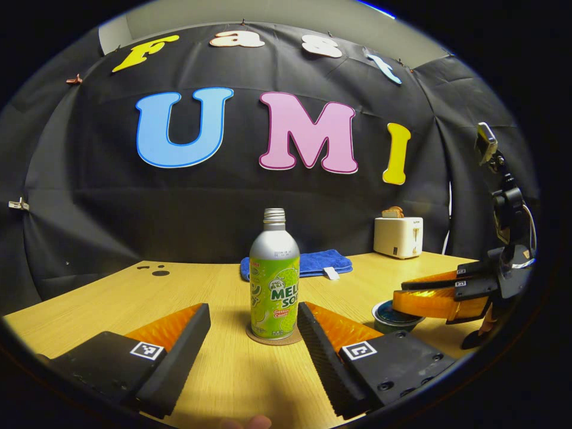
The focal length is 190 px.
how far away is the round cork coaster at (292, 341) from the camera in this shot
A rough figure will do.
Somewhere near 20 centimetres.
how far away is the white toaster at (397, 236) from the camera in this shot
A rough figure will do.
Somewhere near 65 centimetres.
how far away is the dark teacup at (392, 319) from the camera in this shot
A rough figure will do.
Somewhere near 17 centimetres.
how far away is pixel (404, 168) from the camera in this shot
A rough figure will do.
Somewhere near 73 centimetres.
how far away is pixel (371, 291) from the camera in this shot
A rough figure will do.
Somewhere near 38 centimetres.
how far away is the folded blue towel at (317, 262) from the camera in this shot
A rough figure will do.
Somewhere near 56 centimetres.
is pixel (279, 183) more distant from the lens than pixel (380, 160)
No.
